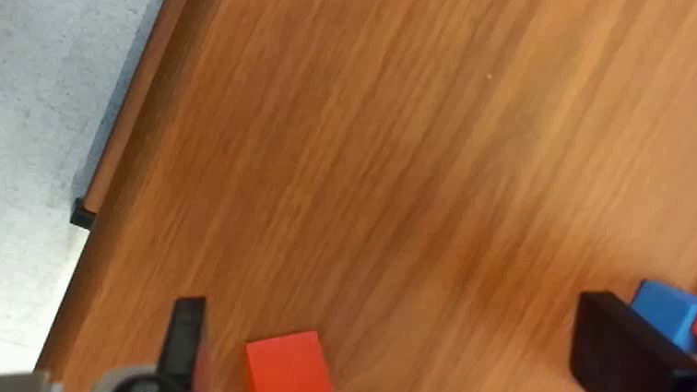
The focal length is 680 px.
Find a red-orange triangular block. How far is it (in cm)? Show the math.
Pixel: (288, 376)
Endpoints: (249, 387), (329, 371)
Apparent size = sqrt((329 - 249)^2 + (387 - 371)^2) = 82 px
Physical size ≈ 3.1 cm
Distance from the camera = focal length * physical size / apparent size = 680 * 3.1 / 82 = 25.7 cm
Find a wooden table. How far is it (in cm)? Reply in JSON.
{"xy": [427, 142], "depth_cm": 25.0}
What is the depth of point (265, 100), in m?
0.226
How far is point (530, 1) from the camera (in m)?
0.242
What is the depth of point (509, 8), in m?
0.240
